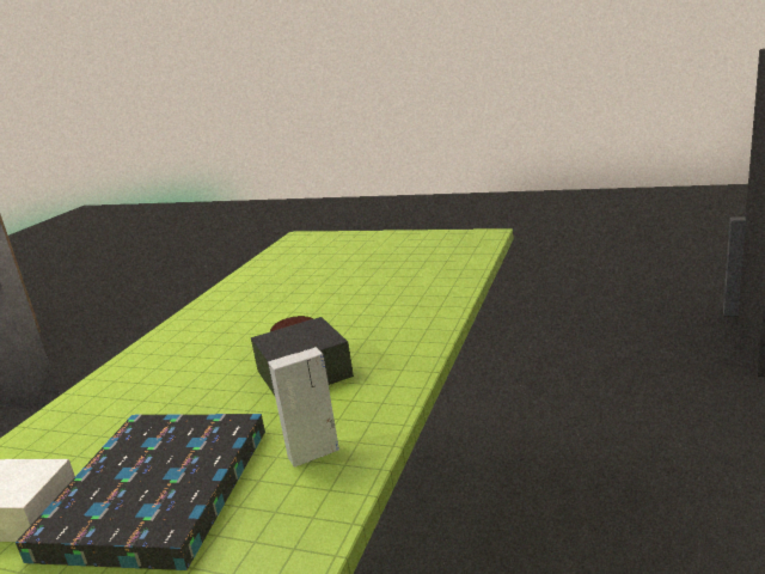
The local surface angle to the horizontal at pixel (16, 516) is 90 degrees.
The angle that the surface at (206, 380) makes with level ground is 0 degrees.
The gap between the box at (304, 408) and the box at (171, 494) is 5.1 cm.
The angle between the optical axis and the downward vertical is 68 degrees.
